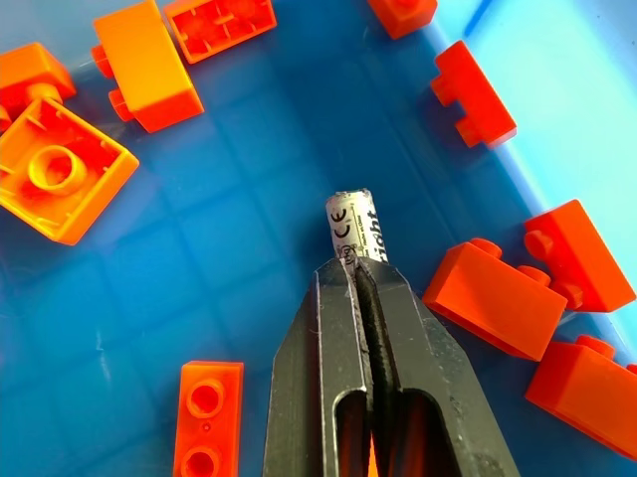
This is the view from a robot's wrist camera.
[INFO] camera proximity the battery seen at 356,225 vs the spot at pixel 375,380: The spot at pixel 375,380.
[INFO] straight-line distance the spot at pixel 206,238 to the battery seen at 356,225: 46mm.
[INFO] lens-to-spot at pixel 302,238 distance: 121mm.
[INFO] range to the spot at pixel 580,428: 107mm.
